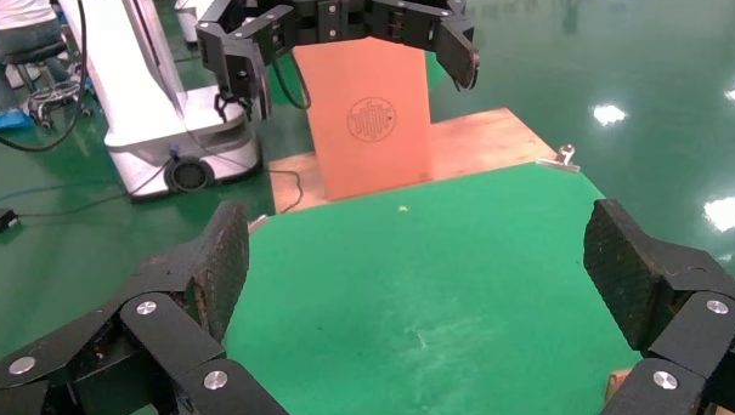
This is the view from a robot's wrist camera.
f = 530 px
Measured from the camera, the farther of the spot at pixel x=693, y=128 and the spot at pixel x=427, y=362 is the spot at pixel x=693, y=128.
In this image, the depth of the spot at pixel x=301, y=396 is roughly 594 mm.
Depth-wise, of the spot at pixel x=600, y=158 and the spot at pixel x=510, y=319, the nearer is the spot at pixel x=510, y=319.
